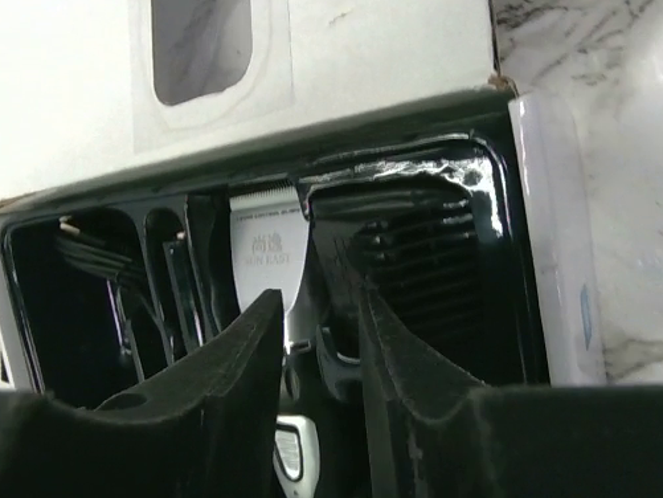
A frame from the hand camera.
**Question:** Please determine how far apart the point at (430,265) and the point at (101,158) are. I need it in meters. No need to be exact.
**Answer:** 0.14 m

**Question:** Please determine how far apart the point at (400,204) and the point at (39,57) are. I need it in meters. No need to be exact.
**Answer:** 0.18 m

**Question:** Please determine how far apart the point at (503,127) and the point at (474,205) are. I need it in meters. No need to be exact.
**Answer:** 0.02 m

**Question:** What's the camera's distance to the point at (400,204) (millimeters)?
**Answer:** 139 mm

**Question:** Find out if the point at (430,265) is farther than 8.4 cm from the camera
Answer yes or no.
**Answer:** Yes

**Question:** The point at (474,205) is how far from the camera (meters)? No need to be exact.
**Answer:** 0.13 m

